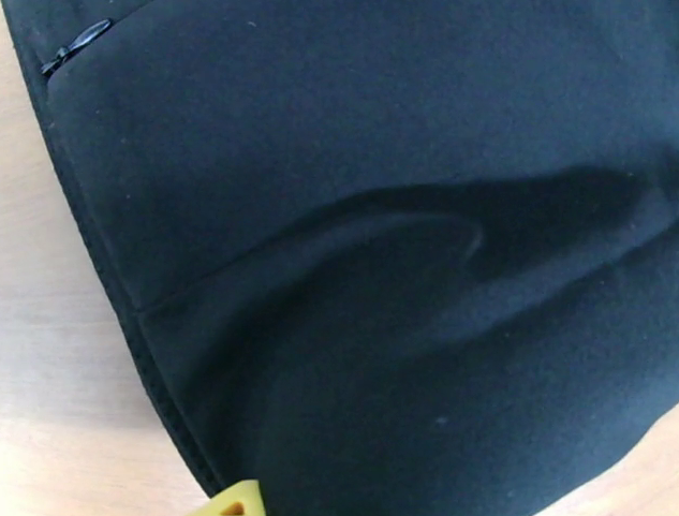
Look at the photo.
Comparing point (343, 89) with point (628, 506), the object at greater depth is point (628, 506).
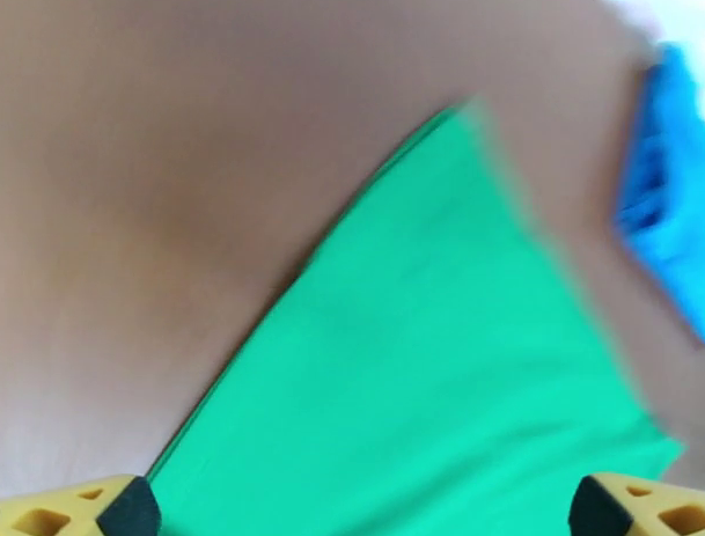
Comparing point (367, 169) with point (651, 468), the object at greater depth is point (651, 468).
